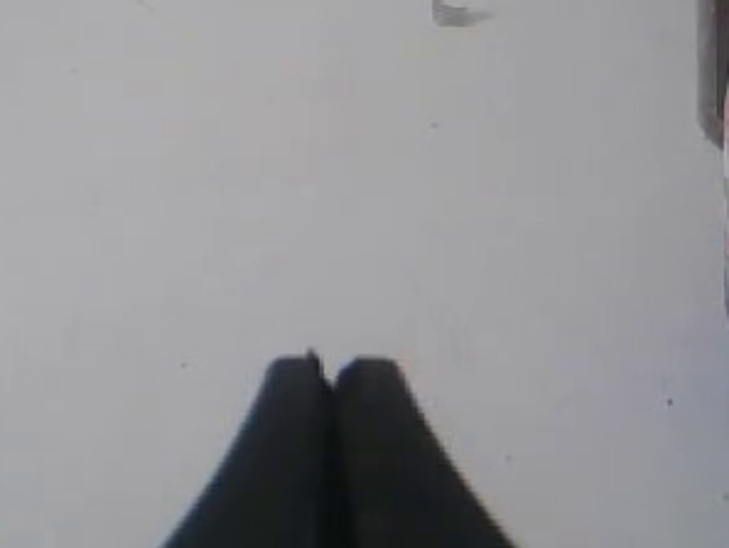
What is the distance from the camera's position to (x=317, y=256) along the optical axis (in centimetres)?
41.7

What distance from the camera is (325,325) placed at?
1.277 ft

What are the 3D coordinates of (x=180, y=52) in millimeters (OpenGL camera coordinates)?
(-85, 101, -546)

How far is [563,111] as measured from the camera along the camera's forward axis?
0.460 metres

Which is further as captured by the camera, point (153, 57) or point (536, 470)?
point (153, 57)

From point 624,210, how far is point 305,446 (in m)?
0.328

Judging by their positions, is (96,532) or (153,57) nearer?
(96,532)

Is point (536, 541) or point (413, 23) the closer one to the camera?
point (536, 541)

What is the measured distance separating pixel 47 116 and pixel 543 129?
0.218m

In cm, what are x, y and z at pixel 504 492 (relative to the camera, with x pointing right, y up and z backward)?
(3.7, -5.7, -33.1)

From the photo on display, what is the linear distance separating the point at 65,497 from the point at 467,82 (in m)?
0.233

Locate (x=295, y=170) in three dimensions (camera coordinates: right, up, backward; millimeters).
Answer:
(-26, 39, -459)

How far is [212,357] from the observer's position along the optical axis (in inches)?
15.23

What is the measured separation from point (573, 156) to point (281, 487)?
36.0 centimetres

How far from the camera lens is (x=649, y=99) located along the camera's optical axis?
457 mm

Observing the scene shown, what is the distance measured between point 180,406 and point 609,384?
127mm

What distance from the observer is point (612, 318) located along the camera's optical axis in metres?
0.373

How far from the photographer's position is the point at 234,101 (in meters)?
0.504

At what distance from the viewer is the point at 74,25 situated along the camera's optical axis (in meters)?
0.588

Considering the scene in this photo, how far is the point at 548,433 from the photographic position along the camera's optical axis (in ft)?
1.127

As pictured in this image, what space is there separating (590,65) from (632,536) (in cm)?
22.5
